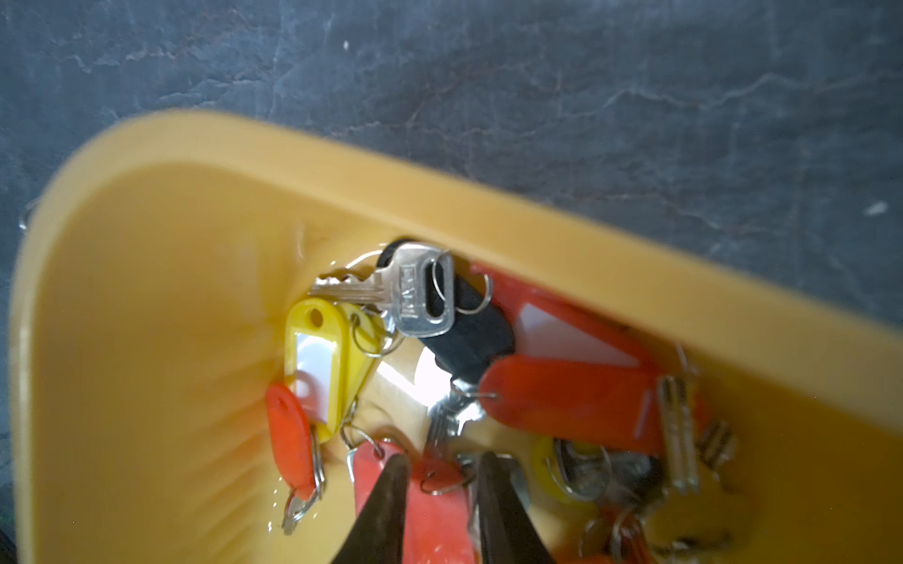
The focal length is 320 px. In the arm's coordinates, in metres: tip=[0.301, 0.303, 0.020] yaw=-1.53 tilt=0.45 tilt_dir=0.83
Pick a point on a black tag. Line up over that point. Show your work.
Black tag: pixel (468, 332)
Spot straight below the gripper: (450, 447)
Gap right in the image: about 0.008 m
Gap up in the image: about 0.038 m
Image right, in the arm's axes = (cos(yaw), sin(yaw)) = (cos(-1.53), sin(-1.53)) = (0.041, -0.999)
Image up, in the arm's axes = (-sin(yaw), cos(yaw)) = (0.999, 0.041)
Move = gap right * image right + gap up * image up = 0.008 * (0.041, -0.999) + 0.038 * (0.999, 0.041) = (0.038, -0.006) m
New position = tip + move = (0.301, 0.303) + (0.038, -0.006) = (0.339, 0.297) m
Length of the move = sqrt(0.038^2 + (-0.006)^2) = 0.038 m
Lined up before moving (within 0.02 m)? 0.038 >= 0.02, so no
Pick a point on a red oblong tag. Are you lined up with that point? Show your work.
Red oblong tag: pixel (431, 518)
Spot straight below the gripper: (450, 447)
Gap right in the image: about -0.004 m
Gap up in the image: about -0.020 m
Image right, in the arm's axes = (cos(yaw), sin(yaw)) = (cos(-1.53), sin(-1.53)) = (0.041, -0.999)
Image up, in the arm's axes = (-sin(yaw), cos(yaw)) = (0.999, 0.041)
Move = gap right * image right + gap up * image up = -0.004 * (0.041, -0.999) + (-0.020) * (0.999, 0.041) = (-0.020, 0.003) m
New position = tip + move = (0.301, 0.303) + (-0.020, 0.003) = (0.281, 0.306) m
Length of the move = sqrt((-0.020)^2 + 0.003^2) = 0.02022 m
Lined up (within 0.02 m)? 0.02022 >= 0.02, so no
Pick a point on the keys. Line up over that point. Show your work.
Keys: pixel (423, 302)
Spot straight below the gripper: (450, 447)
Gap right in the image: about -0.006 m
Gap up in the image: about 0.045 m
Image right, in the arm's axes = (cos(yaw), sin(yaw)) = (cos(-1.53), sin(-1.53)) = (0.041, -0.999)
Image up, in the arm's axes = (-sin(yaw), cos(yaw)) = (0.999, 0.041)
Move = gap right * image right + gap up * image up = -0.006 * (0.041, -0.999) + 0.045 * (0.999, 0.041) = (0.045, 0.008) m
New position = tip + move = (0.301, 0.303) + (0.045, 0.008) = (0.346, 0.311) m
Length of the move = sqrt(0.045^2 + 0.008^2) = 0.046 m
Lined up before moving (within 0.02 m)? 0.046 >= 0.02, so no
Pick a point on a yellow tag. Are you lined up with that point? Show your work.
Yellow tag: pixel (317, 362)
Spot straight below the gripper: (450, 447)
Gap right in the image: about -0.044 m
Gap up in the image: about 0.023 m
Image right, in the arm's axes = (cos(yaw), sin(yaw)) = (cos(-1.53), sin(-1.53)) = (0.041, -0.999)
Image up, in the arm's axes = (-sin(yaw), cos(yaw)) = (0.999, 0.041)
Move = gap right * image right + gap up * image up = -0.044 * (0.041, -0.999) + 0.023 * (0.999, 0.041) = (0.021, 0.045) m
New position = tip + move = (0.301, 0.303) + (0.021, 0.045) = (0.322, 0.348) m
Length of the move = sqrt(0.021^2 + 0.045^2) = 0.050 m
Lined up (within 0.02 m)? 0.050 >= 0.02, so no
